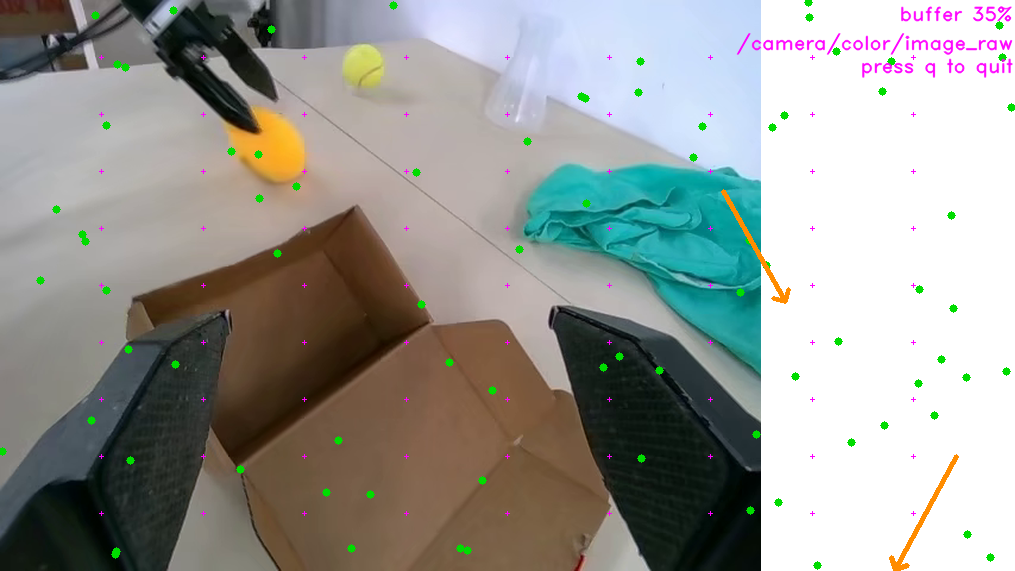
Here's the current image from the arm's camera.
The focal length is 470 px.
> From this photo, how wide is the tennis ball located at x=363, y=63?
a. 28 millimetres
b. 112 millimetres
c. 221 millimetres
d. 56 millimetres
d
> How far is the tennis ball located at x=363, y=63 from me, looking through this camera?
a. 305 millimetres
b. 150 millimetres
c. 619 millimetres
c
